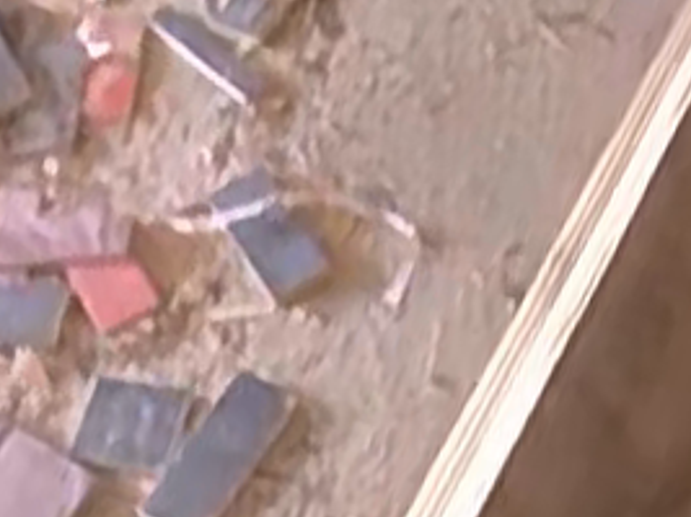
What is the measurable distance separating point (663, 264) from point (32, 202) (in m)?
1.197

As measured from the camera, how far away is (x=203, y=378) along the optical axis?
1.559 meters

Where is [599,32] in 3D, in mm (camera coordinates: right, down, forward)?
(257, -229, 1719)

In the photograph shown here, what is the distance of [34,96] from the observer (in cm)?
178.0

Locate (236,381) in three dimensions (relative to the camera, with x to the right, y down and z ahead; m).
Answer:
(-0.096, 0.109, 1.550)

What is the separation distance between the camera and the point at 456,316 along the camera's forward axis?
61.75 inches

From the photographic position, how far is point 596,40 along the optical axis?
1.714 metres

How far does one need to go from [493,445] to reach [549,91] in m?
1.220

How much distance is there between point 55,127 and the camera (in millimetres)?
1749

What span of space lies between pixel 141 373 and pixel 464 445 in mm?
1093

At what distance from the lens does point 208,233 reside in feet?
5.411

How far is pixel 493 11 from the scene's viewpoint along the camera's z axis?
1.754 metres

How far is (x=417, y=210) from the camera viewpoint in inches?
65.31

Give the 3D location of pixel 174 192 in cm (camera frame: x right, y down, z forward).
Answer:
(-16.7, -6.5, 169.9)

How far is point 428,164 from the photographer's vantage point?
1684 mm
